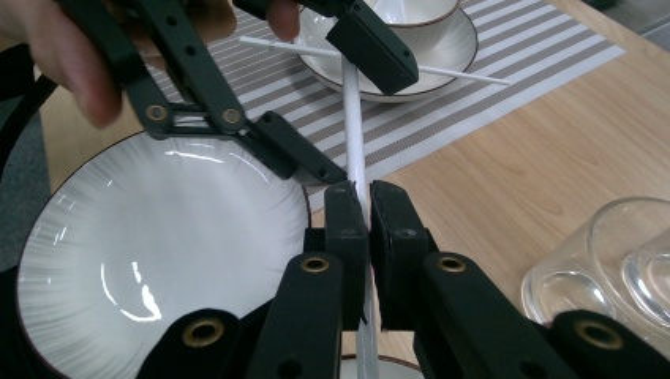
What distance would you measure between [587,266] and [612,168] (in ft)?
0.573

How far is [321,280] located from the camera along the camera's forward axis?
0.215 feet

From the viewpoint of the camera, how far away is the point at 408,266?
76 mm

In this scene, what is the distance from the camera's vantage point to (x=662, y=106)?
0.322 meters

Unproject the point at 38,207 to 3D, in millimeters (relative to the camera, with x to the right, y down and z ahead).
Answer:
(-912, 53, 1054)

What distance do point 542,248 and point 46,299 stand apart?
33.0 cm

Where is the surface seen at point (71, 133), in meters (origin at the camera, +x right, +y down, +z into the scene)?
(-0.240, -0.053, 0.313)

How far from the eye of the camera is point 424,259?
7.3 cm

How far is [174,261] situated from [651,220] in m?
0.289

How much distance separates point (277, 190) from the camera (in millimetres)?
249

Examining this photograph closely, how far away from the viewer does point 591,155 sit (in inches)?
11.53

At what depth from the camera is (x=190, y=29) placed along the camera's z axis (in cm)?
10.9

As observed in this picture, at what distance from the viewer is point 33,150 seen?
1.172m

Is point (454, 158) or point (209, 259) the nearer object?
point (209, 259)

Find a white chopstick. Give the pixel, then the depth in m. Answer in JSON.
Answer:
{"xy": [353, 119], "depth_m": 0.123}

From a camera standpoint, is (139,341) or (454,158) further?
(454,158)

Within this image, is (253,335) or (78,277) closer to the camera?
(253,335)

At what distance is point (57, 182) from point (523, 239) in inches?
14.86
